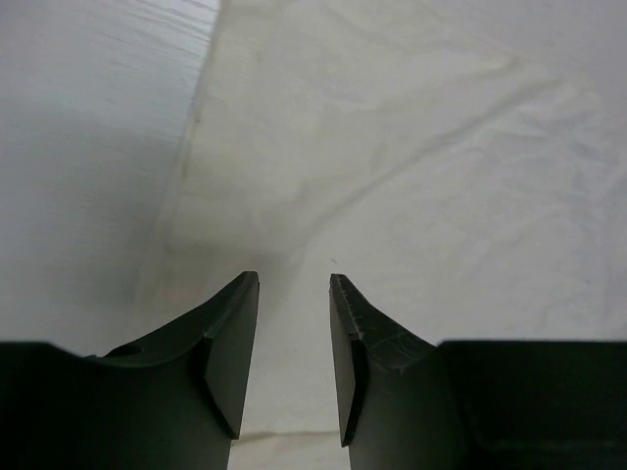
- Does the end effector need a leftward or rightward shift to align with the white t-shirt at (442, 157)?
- right
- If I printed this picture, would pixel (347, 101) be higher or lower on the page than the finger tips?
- higher
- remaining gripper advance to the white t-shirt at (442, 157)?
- roughly 10.2 cm
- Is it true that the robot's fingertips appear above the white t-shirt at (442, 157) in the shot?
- no
